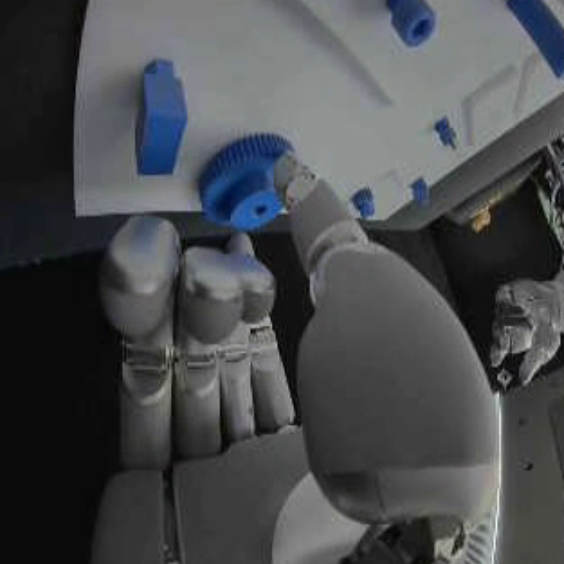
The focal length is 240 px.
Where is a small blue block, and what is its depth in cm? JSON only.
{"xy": [159, 116], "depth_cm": 5.2}
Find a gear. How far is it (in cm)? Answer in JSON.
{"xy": [245, 181], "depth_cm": 11.7}
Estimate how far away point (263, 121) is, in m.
0.11
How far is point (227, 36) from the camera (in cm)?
6.3
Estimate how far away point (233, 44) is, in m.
0.07
